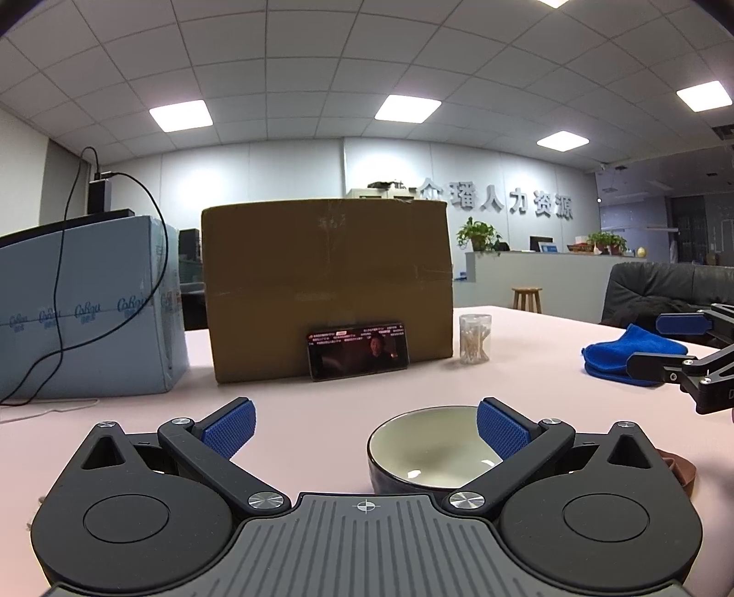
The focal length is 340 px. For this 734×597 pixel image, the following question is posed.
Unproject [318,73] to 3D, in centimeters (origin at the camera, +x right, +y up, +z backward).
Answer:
(-44.3, 216.3, -243.8)

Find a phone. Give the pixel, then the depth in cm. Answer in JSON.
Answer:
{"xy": [358, 350], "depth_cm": 54.2}

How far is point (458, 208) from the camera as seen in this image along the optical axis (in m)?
4.51

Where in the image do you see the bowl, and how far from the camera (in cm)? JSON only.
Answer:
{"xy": [429, 453], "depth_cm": 24.6}

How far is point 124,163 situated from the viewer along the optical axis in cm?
341.0

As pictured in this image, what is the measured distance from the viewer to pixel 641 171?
4.12 metres

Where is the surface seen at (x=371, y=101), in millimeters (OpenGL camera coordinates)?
(38, 2277, -3090)

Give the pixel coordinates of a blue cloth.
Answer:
(629, 352)

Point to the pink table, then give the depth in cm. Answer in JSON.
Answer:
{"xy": [321, 404], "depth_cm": 42.7}

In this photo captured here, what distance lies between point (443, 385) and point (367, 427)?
158mm

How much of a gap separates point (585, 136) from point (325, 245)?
4875 mm

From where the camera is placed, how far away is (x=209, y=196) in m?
3.79

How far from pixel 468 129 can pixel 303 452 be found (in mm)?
4570

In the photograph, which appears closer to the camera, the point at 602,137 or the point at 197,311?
the point at 197,311

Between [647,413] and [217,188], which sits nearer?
[647,413]

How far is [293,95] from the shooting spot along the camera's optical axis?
2.81 m

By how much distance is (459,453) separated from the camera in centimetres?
24.4

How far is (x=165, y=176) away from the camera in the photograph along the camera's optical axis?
360.5 centimetres

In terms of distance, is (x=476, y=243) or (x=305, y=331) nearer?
(x=305, y=331)

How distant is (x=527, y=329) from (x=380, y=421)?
1.920 feet

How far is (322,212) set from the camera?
1.729 feet

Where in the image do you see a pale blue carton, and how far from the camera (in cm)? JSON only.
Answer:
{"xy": [87, 312], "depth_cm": 40.6}

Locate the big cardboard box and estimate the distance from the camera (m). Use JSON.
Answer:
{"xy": [326, 285], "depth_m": 0.540}
